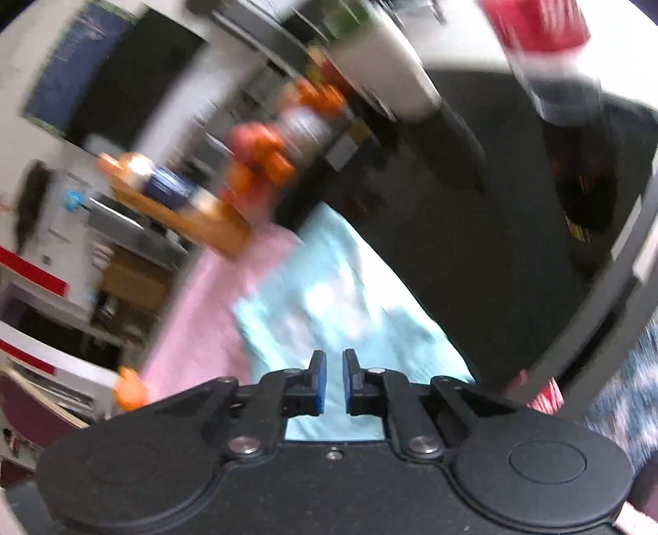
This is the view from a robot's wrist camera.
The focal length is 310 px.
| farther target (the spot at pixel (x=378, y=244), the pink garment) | the pink garment |
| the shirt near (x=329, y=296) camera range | 29.0 centimeters |
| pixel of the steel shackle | not in frame |
